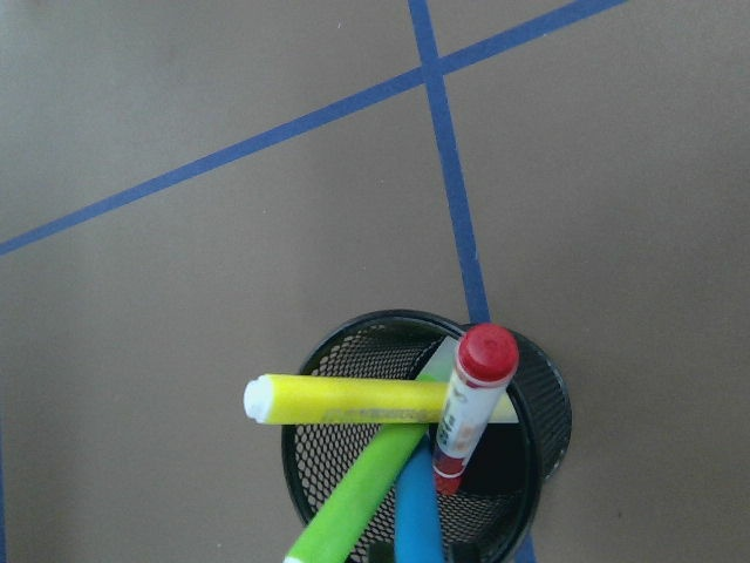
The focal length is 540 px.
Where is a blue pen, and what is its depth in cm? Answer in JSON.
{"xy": [417, 542], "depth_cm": 14.5}
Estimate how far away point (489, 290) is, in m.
0.263
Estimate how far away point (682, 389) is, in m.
0.224
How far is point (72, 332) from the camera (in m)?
0.397
